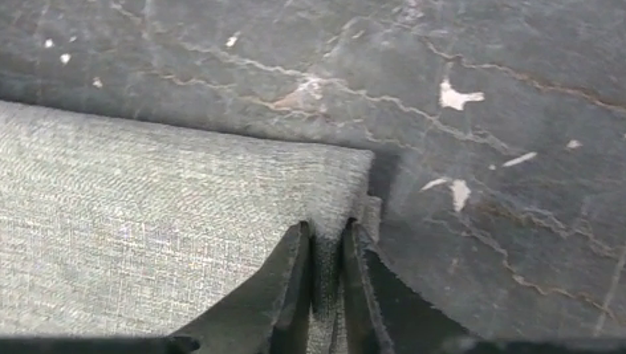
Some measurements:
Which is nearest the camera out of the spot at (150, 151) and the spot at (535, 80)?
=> the spot at (535, 80)
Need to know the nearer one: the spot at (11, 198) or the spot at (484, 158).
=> the spot at (484, 158)
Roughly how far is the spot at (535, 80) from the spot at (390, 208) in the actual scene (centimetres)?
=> 4.9cm
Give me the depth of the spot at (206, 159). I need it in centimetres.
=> 15.8cm
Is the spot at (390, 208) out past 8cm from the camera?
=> yes
